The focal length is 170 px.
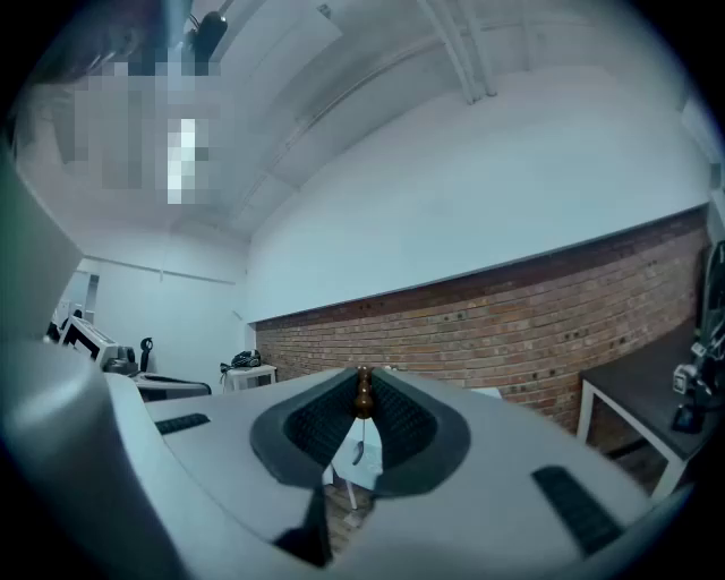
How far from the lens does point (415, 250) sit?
1006mm

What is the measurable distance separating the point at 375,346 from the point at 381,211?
100.3cm

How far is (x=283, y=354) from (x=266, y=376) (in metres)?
0.525

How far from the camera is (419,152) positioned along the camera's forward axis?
1.054 m

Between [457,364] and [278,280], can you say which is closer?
[457,364]

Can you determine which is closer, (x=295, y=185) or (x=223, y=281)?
(x=295, y=185)

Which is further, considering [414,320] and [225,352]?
[225,352]

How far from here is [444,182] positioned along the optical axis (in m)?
0.931

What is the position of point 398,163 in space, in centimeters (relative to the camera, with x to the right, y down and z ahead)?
(26.6, -96.3, 115.9)

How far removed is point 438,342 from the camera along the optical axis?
0.980 meters

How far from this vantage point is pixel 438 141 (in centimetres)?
96.9

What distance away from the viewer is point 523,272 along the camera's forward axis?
740 millimetres

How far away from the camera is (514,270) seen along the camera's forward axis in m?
0.773

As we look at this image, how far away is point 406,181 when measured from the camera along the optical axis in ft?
3.598

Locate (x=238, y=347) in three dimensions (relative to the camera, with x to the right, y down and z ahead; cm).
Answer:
(-216.2, 104.3, 247.2)

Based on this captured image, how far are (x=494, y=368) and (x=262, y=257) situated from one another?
9.900 ft

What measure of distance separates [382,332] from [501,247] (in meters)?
0.925

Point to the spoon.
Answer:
(364,400)
